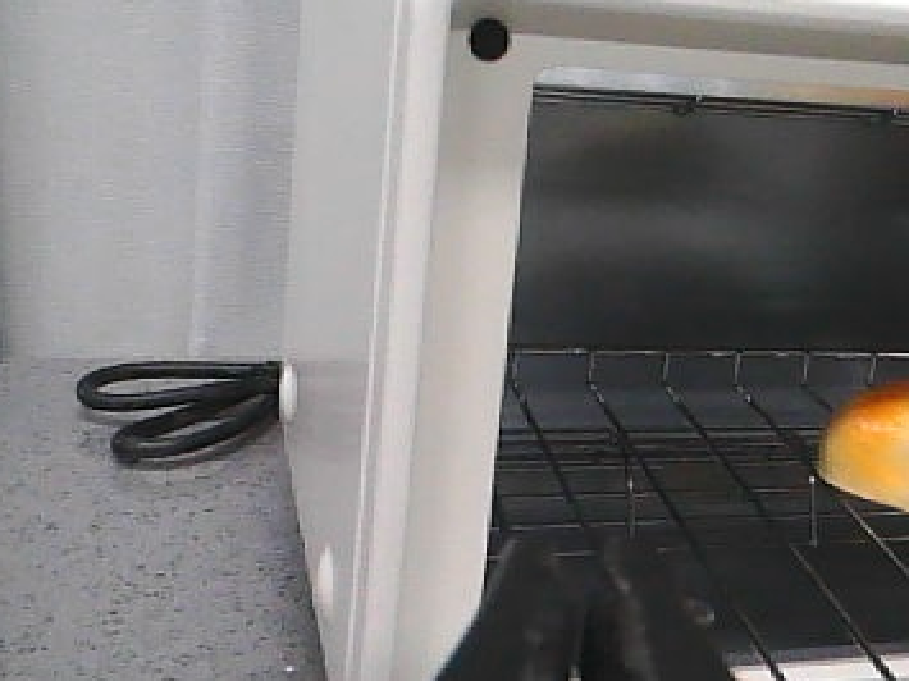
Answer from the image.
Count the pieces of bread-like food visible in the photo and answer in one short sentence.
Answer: There is one piece of bread-like food visible.
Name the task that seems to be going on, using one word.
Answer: Toasting
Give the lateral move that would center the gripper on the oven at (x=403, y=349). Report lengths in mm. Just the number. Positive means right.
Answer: -34
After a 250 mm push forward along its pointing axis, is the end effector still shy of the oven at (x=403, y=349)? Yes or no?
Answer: no
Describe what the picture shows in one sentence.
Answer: A dark gripper reaches toward the wire rack of an open white toaster oven with a golden-brown, bread-like item at the right edge, while a looped black cord sticks out from the oven's side above a speckled grey counter.
